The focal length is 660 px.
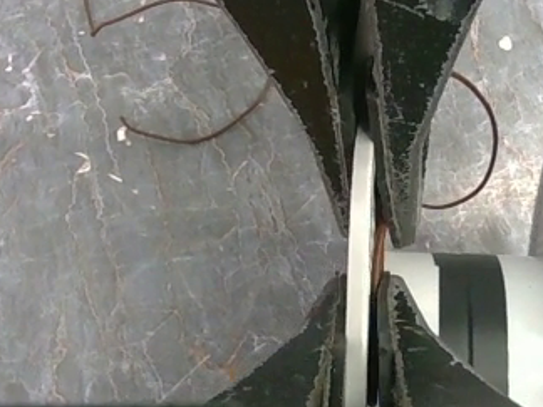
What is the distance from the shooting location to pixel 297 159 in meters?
0.334

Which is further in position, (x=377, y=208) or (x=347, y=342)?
(x=377, y=208)

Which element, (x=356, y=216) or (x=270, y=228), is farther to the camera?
(x=270, y=228)

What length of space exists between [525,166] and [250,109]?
0.142m

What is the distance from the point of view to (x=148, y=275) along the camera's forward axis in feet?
1.105

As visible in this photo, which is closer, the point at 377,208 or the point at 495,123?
the point at 377,208

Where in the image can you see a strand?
(377,250)

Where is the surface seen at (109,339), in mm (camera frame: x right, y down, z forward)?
(-77, 66, 334)

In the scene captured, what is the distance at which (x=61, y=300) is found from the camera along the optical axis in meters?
0.343

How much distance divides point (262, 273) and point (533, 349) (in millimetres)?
183

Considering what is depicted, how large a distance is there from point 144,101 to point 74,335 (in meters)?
0.123

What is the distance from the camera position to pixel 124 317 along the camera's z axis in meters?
0.335

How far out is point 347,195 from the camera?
13.7cm

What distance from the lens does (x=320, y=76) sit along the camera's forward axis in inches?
4.25

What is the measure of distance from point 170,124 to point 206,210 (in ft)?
0.164

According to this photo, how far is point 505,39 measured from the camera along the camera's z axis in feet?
1.069

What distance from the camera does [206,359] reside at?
32.2 cm

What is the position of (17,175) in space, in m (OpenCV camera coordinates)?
(-0.129, -0.015, 0.362)

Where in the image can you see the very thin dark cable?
(183, 141)
